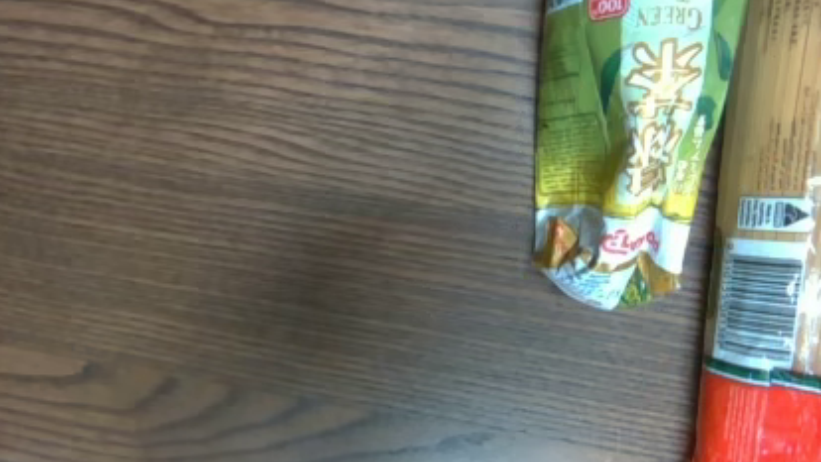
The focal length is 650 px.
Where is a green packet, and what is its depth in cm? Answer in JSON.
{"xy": [641, 24], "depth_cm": 18.7}
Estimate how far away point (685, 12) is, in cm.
18.4
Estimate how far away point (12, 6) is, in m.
0.26
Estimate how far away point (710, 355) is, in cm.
23.7
